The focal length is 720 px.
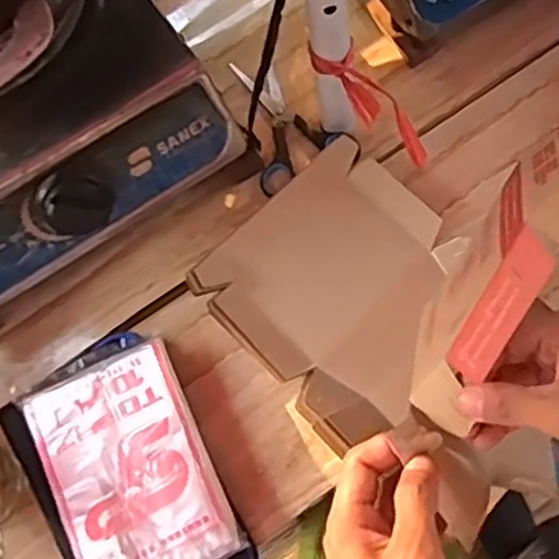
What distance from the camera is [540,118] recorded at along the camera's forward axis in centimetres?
62.5

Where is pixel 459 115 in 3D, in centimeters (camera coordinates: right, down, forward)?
(16.9, -15.5, 65.0)

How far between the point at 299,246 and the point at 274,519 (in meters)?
0.207

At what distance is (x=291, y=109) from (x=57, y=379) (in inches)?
11.62

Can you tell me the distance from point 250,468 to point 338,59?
0.323 meters

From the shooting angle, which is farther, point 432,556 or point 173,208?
point 173,208

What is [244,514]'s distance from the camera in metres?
0.576

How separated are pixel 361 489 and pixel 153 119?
1.043ft

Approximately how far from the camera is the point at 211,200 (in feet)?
2.131

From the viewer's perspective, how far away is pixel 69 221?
0.568m

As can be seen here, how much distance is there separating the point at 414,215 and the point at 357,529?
0.864 feet

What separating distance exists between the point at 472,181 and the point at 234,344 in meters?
0.245

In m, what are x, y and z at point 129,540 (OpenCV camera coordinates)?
(-0.096, 0.173, 0.541)

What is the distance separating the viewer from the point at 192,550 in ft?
1.750

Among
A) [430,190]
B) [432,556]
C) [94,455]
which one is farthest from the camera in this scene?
[430,190]

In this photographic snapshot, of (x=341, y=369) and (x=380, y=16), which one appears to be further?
(x=380, y=16)

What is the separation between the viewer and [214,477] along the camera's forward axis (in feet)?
1.829

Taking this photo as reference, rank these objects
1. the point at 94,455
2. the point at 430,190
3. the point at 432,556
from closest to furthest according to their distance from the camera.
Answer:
the point at 432,556 < the point at 94,455 < the point at 430,190

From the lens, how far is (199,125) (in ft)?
1.912

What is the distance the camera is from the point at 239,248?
0.603 meters

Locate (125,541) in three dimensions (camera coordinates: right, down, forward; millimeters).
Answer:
(-99, 173, 542)

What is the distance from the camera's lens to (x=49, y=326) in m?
0.641
